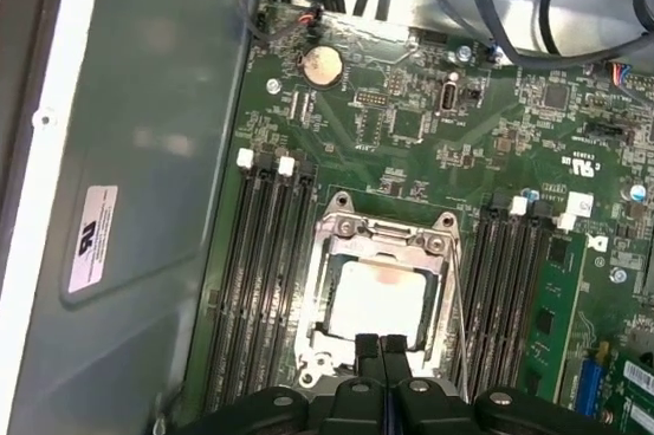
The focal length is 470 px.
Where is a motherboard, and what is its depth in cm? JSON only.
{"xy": [406, 169], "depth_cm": 24.4}
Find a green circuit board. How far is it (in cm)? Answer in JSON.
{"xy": [552, 136], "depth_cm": 24.4}
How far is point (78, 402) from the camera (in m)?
0.147
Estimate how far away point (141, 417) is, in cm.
20.7
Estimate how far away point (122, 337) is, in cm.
16.9
